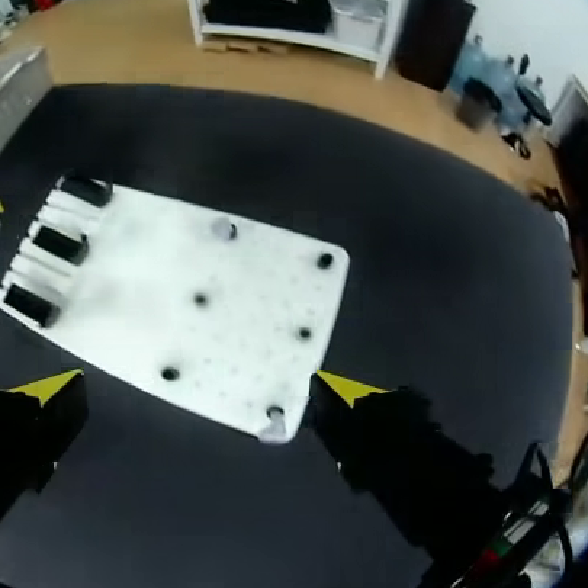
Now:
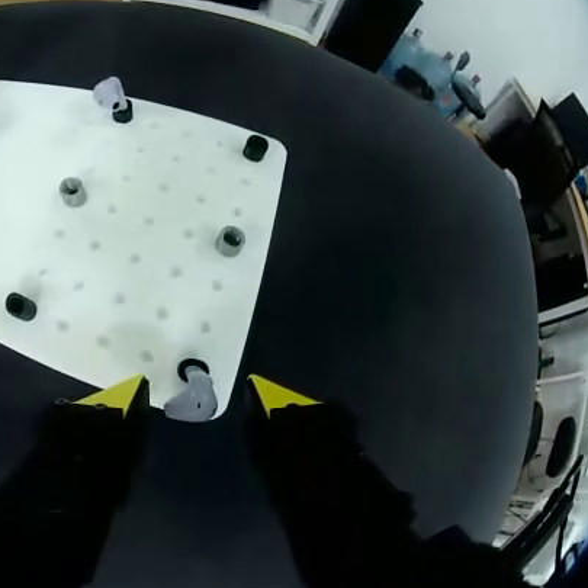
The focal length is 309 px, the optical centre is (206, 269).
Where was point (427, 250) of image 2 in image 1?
[455, 322]
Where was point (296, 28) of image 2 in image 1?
[364, 49]
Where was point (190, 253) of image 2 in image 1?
[278, 341]
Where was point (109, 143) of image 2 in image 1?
[221, 258]
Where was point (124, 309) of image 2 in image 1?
[236, 376]
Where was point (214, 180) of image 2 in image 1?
[295, 288]
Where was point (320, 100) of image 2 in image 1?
[378, 195]
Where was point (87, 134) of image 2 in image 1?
[204, 249]
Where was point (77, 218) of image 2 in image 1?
[204, 319]
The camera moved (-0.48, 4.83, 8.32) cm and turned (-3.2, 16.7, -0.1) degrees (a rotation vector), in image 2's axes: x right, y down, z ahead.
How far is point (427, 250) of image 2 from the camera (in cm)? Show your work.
In image 1: (455, 322)
Lens distortion: too large to triangulate
Depth ≈ 18.1 cm
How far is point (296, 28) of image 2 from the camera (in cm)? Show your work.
In image 1: (364, 49)
Lens distortion: too large to triangulate
Depth ≈ 133.6 cm
